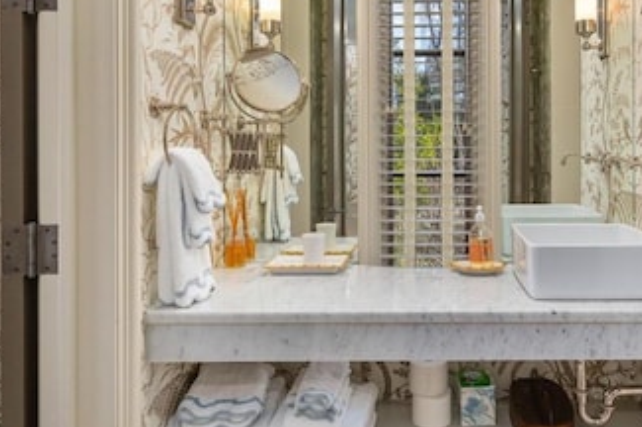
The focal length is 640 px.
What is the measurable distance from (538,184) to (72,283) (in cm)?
144

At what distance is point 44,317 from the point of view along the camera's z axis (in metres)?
1.53

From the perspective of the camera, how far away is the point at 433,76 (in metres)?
2.11

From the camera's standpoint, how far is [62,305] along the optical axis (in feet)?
5.01

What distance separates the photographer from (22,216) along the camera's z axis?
150cm

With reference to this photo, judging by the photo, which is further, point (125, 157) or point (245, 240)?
point (245, 240)

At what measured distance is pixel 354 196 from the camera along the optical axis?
2.25 m

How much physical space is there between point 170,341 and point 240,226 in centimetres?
61

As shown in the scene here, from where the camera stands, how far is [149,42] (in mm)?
1608

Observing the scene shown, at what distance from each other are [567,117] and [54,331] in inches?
64.2

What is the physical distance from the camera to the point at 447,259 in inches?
82.6

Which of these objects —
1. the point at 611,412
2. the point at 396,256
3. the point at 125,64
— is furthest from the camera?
the point at 396,256

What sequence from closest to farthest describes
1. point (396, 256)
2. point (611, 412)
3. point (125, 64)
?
point (125, 64) → point (611, 412) → point (396, 256)

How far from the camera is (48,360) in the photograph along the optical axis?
154 centimetres

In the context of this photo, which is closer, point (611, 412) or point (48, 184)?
point (48, 184)

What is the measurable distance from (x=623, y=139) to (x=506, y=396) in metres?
0.94

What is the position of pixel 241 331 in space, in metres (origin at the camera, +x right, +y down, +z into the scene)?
(-0.18, 0.28, 1.67)

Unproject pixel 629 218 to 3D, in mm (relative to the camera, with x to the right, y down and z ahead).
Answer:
(998, 22, 1954)

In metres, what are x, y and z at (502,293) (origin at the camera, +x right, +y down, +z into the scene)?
(0.50, 0.22, 1.72)

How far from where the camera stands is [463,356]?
62.2 inches

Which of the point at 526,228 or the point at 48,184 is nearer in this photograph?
the point at 48,184

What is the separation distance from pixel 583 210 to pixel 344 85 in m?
0.93

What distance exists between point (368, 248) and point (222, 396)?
639mm
